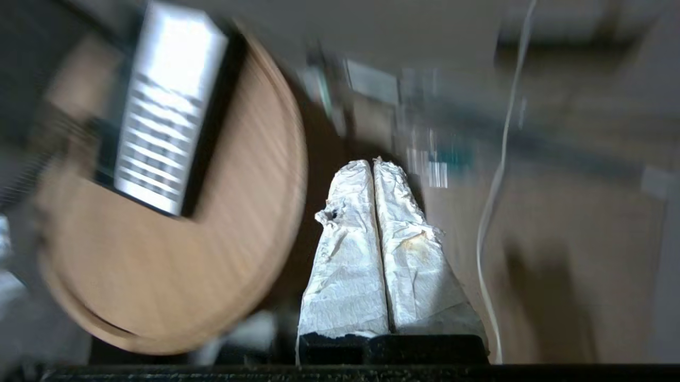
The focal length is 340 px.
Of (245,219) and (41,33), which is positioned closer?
(245,219)

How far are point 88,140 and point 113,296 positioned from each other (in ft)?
0.662

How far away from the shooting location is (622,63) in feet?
1.604

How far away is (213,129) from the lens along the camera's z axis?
0.362 metres

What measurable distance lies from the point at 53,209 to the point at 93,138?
0.372 feet

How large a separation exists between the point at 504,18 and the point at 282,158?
1.121 feet

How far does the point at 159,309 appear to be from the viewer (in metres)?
0.387

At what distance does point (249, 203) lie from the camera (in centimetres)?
36.5

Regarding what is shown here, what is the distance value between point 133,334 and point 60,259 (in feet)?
0.496

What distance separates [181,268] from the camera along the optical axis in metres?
0.384

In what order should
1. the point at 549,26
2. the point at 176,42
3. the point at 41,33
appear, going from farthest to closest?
the point at 41,33 > the point at 549,26 > the point at 176,42

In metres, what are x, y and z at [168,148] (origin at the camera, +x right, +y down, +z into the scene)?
(-0.179, -0.048, 0.356)

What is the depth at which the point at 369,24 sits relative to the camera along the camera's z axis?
1.683 feet

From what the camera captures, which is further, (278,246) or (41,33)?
(41,33)

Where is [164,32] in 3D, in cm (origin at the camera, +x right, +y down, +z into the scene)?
(-17.6, -16.3, 34.1)

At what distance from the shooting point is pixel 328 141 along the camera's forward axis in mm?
410

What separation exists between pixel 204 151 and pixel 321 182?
0.127 m

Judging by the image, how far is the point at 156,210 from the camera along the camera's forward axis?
14.52 inches

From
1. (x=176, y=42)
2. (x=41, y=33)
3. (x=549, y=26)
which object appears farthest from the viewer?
(x=41, y=33)

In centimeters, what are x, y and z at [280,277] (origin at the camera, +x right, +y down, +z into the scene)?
(-6.2, 8.6, 35.6)

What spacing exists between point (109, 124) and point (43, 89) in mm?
328

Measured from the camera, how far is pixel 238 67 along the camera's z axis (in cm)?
35.9
